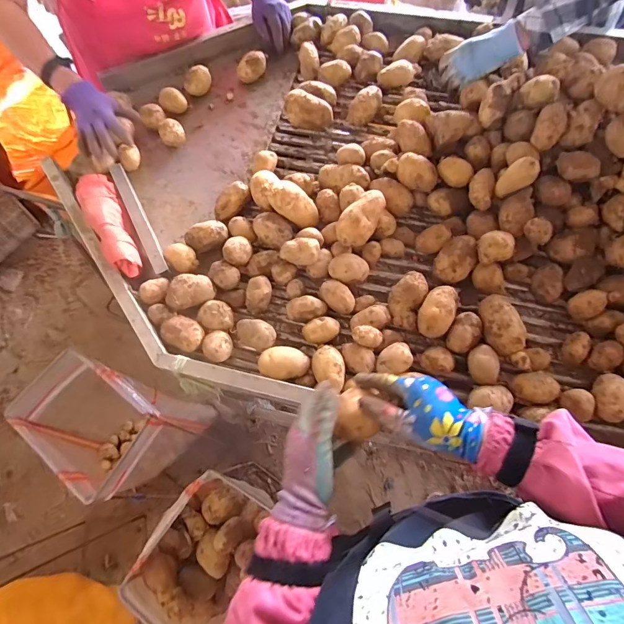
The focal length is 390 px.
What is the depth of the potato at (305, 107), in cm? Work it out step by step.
Edge pixels: (283, 110), (332, 110)
True size ≈ 11.0 cm
Size in pixels = 332 - 283 = 49 px
Depth = focal length · true size / size in pixels = 390 · 11.0 / 49 = 87.6 cm
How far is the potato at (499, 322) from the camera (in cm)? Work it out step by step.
Edge pixels: (488, 295), (514, 353)
True size ≈ 10.8 cm
Size in pixels = √((514 - 488)² + (353 - 295)²) = 64 px
Depth = focal length · true size / size in pixels = 390 · 10.8 / 64 = 65.8 cm
